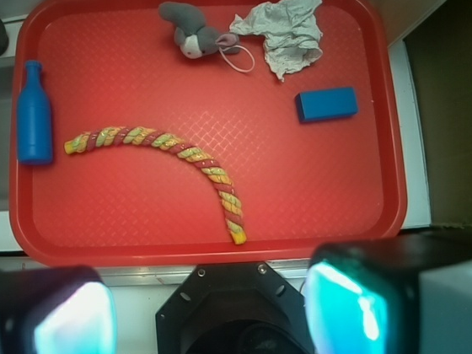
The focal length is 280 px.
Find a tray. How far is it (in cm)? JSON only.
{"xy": [319, 182], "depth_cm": 29.2}
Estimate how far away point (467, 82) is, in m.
0.236
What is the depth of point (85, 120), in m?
0.293
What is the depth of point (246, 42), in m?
0.300
